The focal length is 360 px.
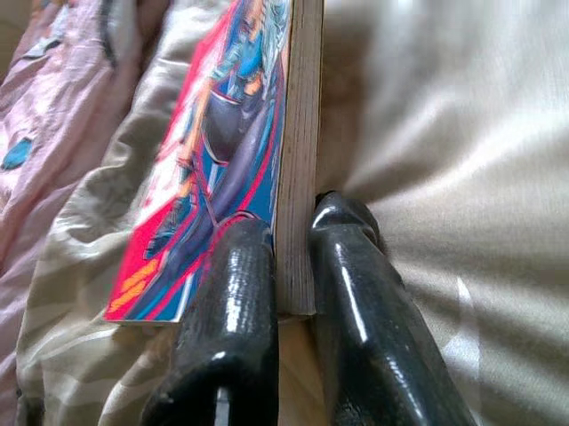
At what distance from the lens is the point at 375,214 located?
0.315 ft

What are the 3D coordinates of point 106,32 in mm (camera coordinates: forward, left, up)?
(307, 152, 155)

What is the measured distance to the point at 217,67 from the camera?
204mm

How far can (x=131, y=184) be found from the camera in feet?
0.79

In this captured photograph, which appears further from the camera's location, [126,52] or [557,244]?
[126,52]

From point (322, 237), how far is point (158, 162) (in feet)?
0.55

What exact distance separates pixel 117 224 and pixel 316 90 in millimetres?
166

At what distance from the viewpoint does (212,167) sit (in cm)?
16.4

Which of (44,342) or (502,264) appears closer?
(502,264)

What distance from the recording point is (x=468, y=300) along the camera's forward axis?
2.95 inches

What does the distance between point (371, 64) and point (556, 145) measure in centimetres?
6.4

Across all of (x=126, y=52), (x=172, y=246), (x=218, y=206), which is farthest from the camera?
(x=126, y=52)

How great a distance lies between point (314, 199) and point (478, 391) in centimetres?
5.9

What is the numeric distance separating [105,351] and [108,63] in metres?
0.24

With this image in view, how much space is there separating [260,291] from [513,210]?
2.19 inches

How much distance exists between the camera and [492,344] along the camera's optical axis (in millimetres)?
69

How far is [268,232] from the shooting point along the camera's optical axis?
0.09 m

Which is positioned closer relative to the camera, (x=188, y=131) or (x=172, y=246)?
(x=172, y=246)

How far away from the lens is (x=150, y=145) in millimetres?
247

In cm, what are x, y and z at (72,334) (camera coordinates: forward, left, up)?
(19.8, 11.7, -6.9)

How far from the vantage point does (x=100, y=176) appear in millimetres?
238

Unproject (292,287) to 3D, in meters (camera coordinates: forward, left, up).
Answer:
(0.090, -0.003, -0.020)

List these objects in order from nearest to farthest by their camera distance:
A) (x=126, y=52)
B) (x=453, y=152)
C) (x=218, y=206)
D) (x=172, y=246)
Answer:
(x=453, y=152)
(x=218, y=206)
(x=172, y=246)
(x=126, y=52)
